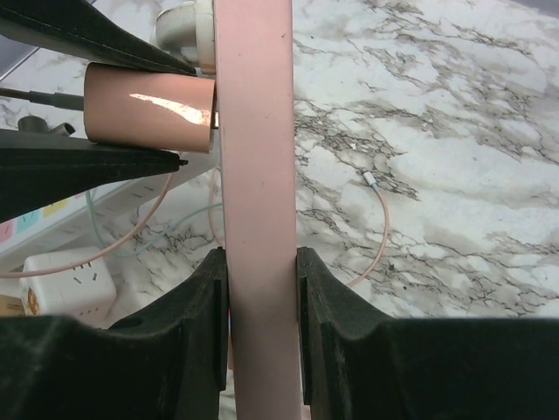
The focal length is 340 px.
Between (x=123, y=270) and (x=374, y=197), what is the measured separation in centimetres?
26.9

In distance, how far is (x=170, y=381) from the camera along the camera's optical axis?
64 mm

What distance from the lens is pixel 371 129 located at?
0.393 m

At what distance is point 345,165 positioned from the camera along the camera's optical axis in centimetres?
37.7

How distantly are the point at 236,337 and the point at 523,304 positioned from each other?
300 millimetres

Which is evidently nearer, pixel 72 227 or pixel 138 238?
pixel 72 227

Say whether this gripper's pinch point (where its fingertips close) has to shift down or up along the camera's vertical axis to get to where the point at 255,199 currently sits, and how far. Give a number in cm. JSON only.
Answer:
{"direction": "up", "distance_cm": 2.4}

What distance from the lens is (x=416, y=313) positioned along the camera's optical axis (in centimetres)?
31.2

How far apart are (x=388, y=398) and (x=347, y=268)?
29.4 cm

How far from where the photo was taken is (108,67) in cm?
11.2

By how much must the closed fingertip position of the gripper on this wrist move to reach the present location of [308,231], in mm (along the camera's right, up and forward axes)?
(33, 0, 201)

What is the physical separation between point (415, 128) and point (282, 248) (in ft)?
1.056

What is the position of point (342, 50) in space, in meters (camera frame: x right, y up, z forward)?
(0.079, 0.210, 0.444)

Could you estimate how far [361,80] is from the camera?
422 millimetres

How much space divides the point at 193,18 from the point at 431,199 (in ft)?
0.991

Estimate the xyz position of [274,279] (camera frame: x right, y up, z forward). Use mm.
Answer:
(-3, -25, 128)

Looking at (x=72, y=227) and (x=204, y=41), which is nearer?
(x=204, y=41)

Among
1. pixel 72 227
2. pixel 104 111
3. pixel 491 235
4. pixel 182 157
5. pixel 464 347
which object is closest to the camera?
pixel 464 347

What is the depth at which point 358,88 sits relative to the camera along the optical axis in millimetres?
417

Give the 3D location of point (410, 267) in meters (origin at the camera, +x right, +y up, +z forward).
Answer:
(0.124, -0.053, 0.329)

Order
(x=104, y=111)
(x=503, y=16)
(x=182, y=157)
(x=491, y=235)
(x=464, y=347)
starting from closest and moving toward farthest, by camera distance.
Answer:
(x=464, y=347), (x=104, y=111), (x=182, y=157), (x=491, y=235), (x=503, y=16)

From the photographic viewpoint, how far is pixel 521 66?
41.2cm

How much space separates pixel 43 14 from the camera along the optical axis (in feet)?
0.270

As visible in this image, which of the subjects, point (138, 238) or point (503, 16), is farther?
point (503, 16)

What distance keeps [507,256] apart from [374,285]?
13.2cm

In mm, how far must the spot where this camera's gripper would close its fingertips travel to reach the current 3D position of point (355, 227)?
215

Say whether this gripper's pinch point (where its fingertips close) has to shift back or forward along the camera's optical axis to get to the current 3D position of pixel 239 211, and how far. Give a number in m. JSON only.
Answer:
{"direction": "back", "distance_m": 0.025}
